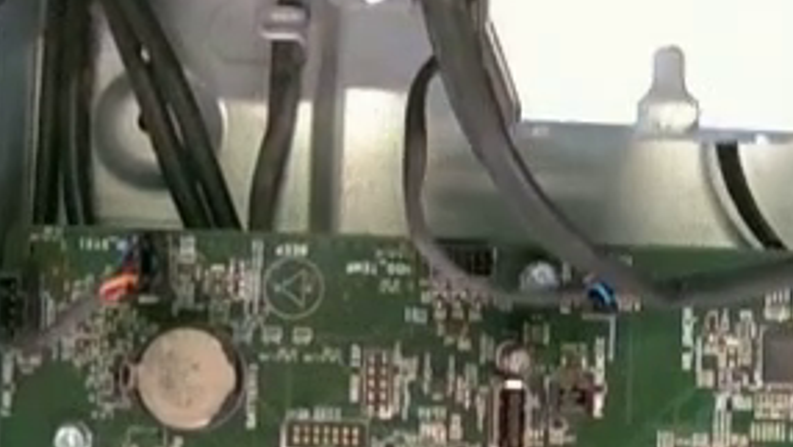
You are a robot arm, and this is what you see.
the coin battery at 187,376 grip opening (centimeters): 2.1
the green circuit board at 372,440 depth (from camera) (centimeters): 22.7
